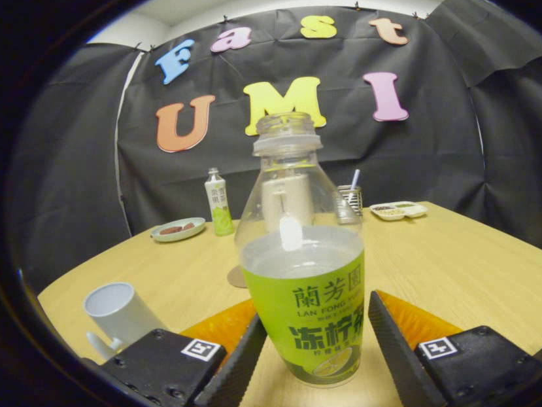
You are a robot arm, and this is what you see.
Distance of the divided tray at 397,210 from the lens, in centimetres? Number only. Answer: 52.5
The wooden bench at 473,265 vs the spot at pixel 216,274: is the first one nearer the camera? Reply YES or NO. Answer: YES.
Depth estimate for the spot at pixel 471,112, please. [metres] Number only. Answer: 0.501
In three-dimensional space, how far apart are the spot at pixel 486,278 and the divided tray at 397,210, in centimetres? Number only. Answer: 39.6
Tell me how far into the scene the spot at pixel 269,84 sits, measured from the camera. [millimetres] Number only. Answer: 772
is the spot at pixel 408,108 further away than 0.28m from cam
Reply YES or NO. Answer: YES.
